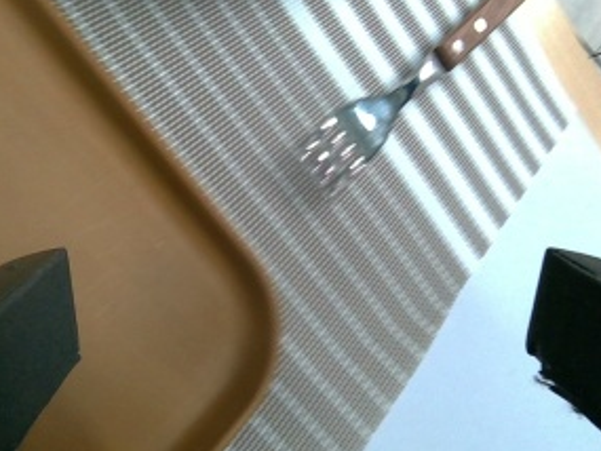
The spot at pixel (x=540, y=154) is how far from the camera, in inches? 10.1 inches.
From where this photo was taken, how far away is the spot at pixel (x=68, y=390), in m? 0.113 meters.
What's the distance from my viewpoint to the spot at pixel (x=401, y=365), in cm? 18.2 centimeters.
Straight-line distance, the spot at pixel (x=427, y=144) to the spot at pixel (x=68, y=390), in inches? 6.7 inches.
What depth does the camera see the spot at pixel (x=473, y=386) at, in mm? 202 millimeters.
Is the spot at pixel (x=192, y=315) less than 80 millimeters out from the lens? Nope.
